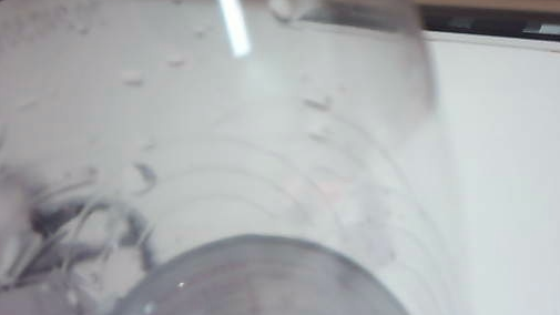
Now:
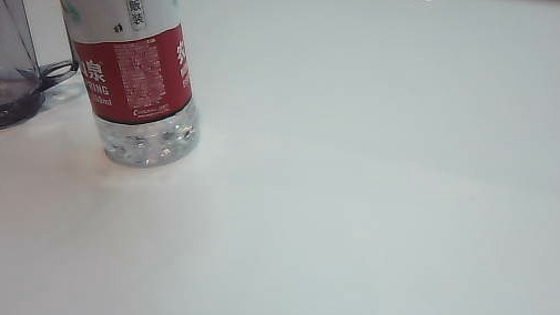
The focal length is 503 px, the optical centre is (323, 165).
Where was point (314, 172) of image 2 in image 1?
out of view
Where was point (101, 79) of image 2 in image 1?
out of view
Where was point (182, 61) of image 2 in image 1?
out of view
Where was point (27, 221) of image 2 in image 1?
out of view
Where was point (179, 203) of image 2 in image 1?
out of view
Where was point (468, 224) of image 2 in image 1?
out of view
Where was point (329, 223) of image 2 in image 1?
out of view
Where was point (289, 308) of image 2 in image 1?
out of view
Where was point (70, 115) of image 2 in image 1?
out of view
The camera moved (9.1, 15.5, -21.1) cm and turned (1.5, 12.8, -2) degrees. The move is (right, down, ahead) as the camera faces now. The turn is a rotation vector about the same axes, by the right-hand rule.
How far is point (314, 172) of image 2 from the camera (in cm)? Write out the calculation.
Match in image 1: out of view, so can't triangulate
Depth by eye ~ 33.3 cm
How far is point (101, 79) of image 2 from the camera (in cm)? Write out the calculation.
Match in image 1: out of view, so can't triangulate
Depth by eye ~ 29.5 cm
